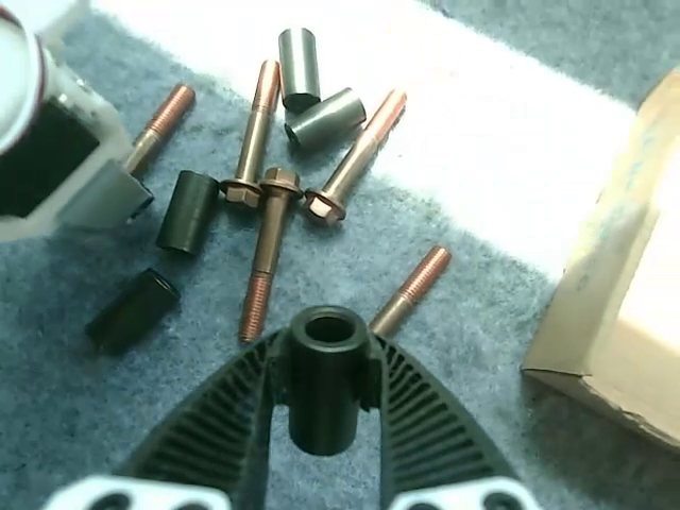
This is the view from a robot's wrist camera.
1. Find the difference in distance from the camera, pixel column 23, row 479 versus the sleeve near column 322, row 414.
6.8 centimetres
2. What's the z-distance of pixel column 241, row 458 from the camera?
8.4 centimetres
3. How far would I have to move to get from pixel column 107, row 117 to the sleeve near column 322, row 414 in a straight line?
10.1 centimetres
4. Say the depth of pixel column 598, row 105.
23.1 centimetres
5. Measure the straight-line distance from pixel column 241, row 458 to pixel column 598, row 105.
22.8 centimetres
